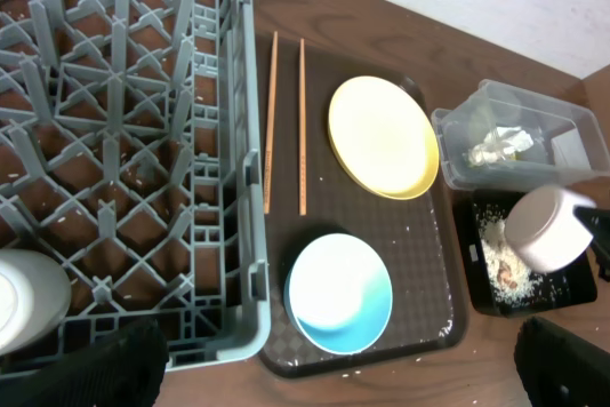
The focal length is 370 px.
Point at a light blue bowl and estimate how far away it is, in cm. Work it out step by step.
Location: (337, 284)
Edges: (302, 333), (378, 256)
Size in pixels = √((378 − 302)² + (333 − 256)²) = 108 px
Actual size ≈ 11.4 cm
Distance from the camera = focal length × actual size / size in pixels = 370 × 11.4 / 108 = 39.1 cm
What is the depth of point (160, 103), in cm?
37.5
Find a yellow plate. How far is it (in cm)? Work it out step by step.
Location: (380, 129)
Edges: (352, 79), (412, 197)
Size in pixels = √((412 − 352)² + (197 − 79)²) = 132 px
Actual size ≈ 18.3 cm
Distance from the camera = focal length × actual size / size in pixels = 370 × 18.3 / 132 = 51.3 cm
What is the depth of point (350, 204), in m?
0.47
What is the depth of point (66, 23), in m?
0.35
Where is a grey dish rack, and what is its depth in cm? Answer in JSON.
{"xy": [98, 121], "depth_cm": 33.6}
